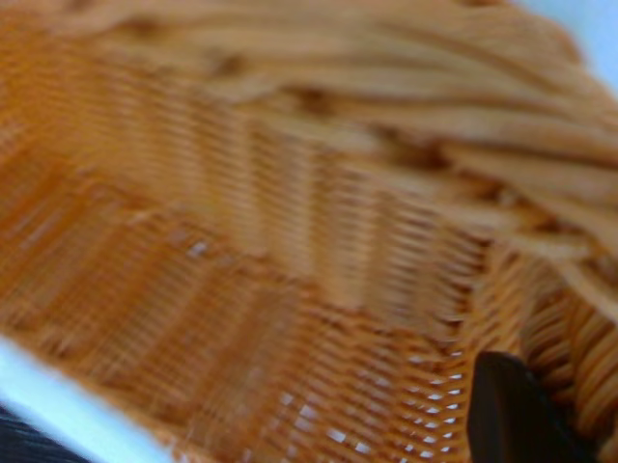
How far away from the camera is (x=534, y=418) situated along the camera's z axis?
0.097 meters

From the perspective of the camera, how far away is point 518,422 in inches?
3.77

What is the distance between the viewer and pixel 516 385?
107 mm

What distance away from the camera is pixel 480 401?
116mm

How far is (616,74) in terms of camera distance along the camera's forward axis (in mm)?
151

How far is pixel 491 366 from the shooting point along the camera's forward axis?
0.116 m

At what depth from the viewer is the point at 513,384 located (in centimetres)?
10.8

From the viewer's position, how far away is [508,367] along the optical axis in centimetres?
11.4

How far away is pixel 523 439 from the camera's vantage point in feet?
0.298
